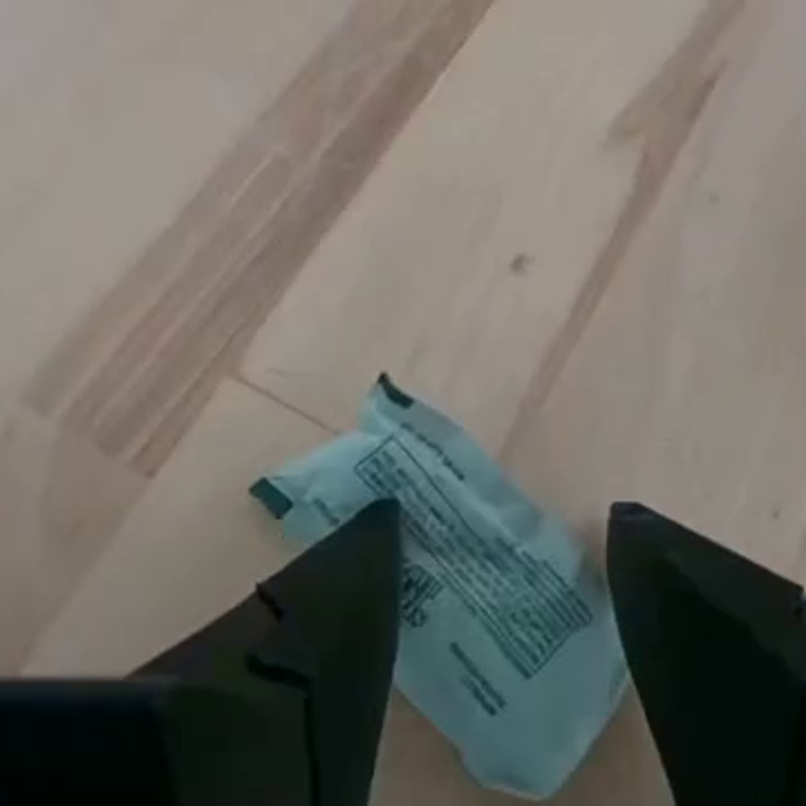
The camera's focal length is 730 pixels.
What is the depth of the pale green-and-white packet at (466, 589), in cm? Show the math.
Real size: about 5.7 cm
Opposite edges: (337, 436), (595, 741)
Apparent size = sqrt((595 - 337)^2 + (741 - 436)^2) = 399 px
Depth = focal length * real size / apparent size = 730 * 5.7 / 399 = 10.4 cm
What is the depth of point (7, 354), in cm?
11.5
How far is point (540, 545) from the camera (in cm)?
10.7
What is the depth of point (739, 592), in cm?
7.5
